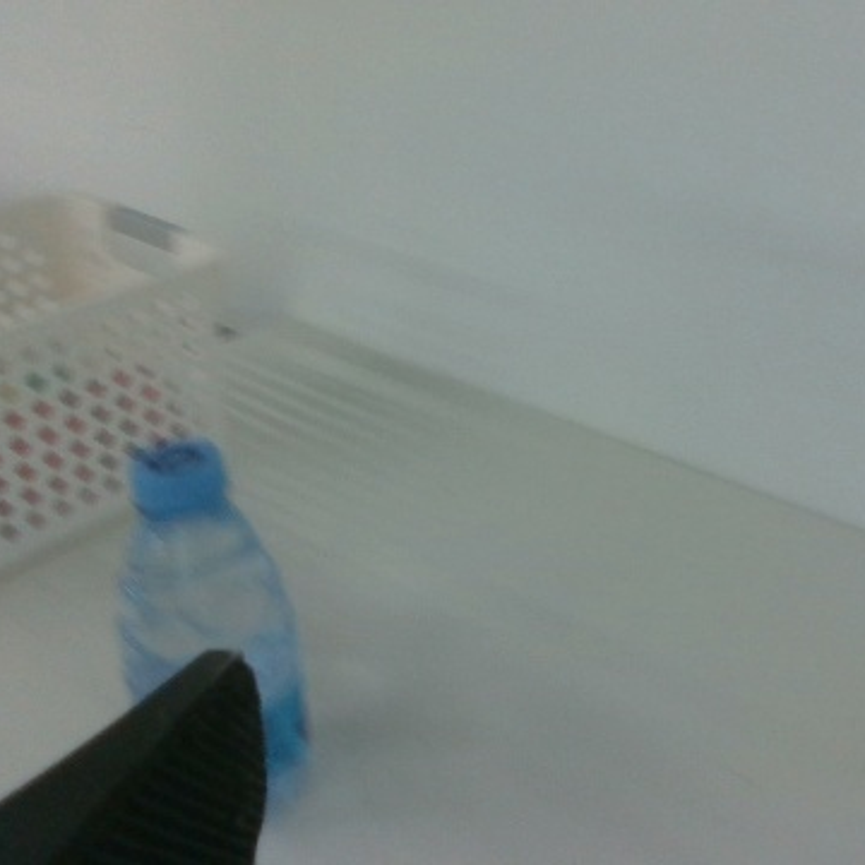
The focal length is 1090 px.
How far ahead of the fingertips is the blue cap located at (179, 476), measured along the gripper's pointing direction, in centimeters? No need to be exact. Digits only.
25
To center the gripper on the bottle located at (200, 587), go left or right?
left
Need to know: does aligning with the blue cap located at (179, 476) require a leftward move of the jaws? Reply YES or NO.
YES
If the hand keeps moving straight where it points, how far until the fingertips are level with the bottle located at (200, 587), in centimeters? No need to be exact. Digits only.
26
